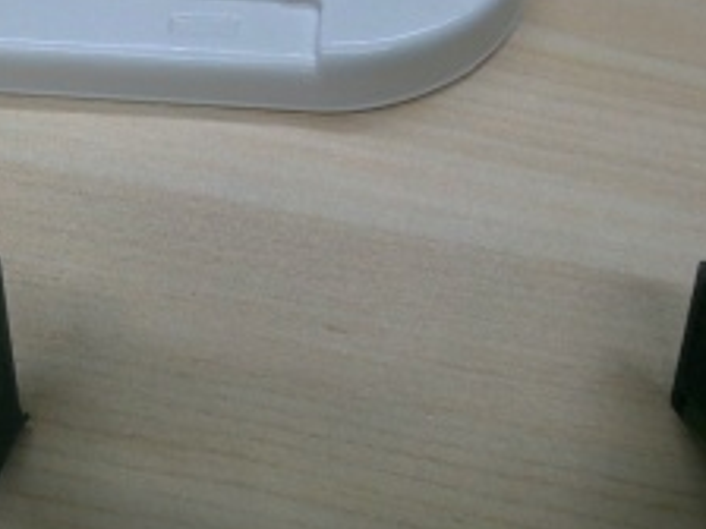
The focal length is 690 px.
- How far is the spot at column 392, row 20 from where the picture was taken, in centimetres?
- ~11.4 centimetres
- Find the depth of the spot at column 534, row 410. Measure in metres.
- ~0.101 metres
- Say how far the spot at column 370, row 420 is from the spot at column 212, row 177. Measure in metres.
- ~0.047 metres
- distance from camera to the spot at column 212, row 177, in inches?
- ~4.4 inches
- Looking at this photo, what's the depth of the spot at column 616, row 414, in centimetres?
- ~10.2 centimetres
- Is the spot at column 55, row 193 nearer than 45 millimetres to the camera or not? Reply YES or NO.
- NO
